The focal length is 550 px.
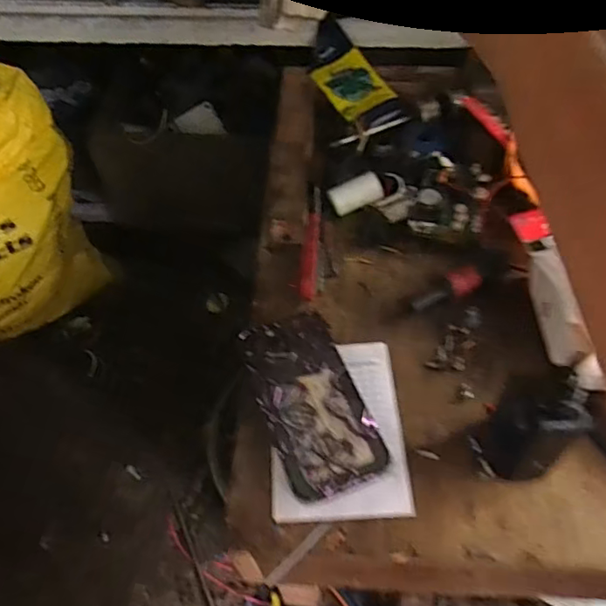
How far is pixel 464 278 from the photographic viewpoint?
51.7 cm

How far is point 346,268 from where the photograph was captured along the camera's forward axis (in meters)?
0.552

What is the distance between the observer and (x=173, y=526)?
724 mm

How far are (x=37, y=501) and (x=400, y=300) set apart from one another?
0.571 m

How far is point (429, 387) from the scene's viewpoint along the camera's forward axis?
47.3 centimetres

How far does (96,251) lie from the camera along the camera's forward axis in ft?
3.130

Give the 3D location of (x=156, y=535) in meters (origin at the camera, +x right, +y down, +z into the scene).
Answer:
(-0.189, 0.301, 0.716)

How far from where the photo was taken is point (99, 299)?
94.8 centimetres

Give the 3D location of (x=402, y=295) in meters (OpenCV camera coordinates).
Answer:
(0.095, -0.007, 0.532)

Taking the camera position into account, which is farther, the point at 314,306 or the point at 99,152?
the point at 99,152

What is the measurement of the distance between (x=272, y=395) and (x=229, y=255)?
0.530 metres

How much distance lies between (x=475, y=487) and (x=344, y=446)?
10.2 cm

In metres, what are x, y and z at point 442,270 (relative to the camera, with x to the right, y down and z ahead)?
(0.137, -0.032, 0.543)

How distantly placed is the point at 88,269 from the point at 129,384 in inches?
8.76

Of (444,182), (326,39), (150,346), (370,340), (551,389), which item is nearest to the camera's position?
(551,389)

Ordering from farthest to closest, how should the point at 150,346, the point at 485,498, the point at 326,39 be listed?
the point at 150,346 → the point at 326,39 → the point at 485,498

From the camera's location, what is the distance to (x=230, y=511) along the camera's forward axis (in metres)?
0.413

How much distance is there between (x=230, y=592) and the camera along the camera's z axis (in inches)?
26.41

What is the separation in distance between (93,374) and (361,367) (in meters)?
0.554

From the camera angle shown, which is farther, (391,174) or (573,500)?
(391,174)

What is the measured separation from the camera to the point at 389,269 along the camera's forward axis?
1.806 feet

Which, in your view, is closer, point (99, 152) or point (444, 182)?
point (444, 182)

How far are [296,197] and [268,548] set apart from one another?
33.3cm
